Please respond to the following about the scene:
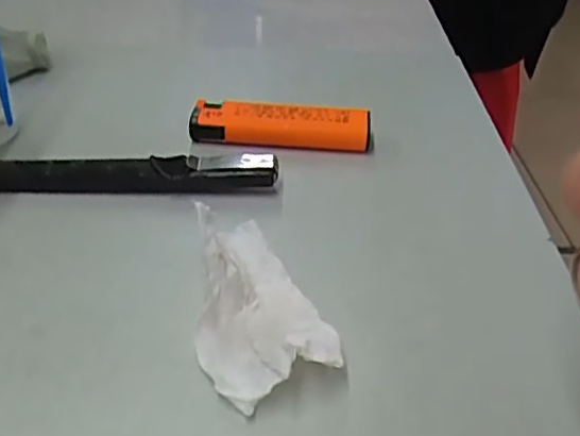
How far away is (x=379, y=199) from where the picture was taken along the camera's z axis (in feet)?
0.88

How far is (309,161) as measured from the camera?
282mm

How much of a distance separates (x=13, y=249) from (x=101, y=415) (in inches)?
3.28

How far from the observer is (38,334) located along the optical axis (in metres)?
0.20

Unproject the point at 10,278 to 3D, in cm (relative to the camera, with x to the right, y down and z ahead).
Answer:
(-9.4, 2.0, 21.8)

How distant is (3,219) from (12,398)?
85 mm

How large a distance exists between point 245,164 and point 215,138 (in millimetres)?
39

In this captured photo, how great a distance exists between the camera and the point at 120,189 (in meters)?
0.26

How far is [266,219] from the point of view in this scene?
250 mm

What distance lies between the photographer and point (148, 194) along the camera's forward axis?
25.4cm

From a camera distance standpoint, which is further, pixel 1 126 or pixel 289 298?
pixel 1 126

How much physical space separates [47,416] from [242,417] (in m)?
0.05

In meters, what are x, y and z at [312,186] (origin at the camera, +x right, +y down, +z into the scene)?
(0.009, -0.013, 0.270)

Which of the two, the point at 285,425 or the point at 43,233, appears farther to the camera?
the point at 43,233

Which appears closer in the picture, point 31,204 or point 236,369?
point 236,369

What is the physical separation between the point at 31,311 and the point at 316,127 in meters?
0.14

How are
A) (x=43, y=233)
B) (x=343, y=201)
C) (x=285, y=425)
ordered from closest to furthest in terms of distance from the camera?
1. (x=285, y=425)
2. (x=43, y=233)
3. (x=343, y=201)

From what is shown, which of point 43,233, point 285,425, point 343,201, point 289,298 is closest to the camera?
point 285,425

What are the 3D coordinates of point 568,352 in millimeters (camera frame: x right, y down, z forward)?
(83, 40, 191)

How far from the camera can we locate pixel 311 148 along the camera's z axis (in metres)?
0.29

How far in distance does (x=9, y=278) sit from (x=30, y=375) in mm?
46

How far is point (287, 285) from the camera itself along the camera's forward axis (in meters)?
0.22

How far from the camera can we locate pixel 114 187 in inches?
10.05
